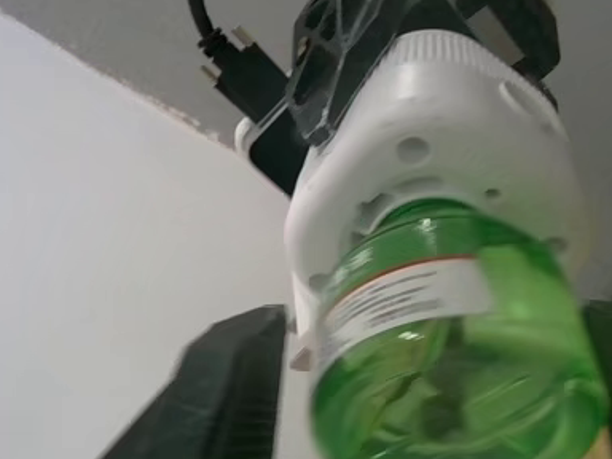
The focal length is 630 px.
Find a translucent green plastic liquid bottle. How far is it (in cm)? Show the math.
Position in the image: (461, 392)
Edges: (317, 353), (592, 353)
Size in the image = 592 − 317 = 275 px
Physical size ≈ 3.9 cm
Depth = focal length × physical size / size in the image = 630 × 3.9 / 275 = 8.9 cm
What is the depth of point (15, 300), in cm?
31.9
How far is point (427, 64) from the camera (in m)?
0.109
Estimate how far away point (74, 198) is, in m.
0.430
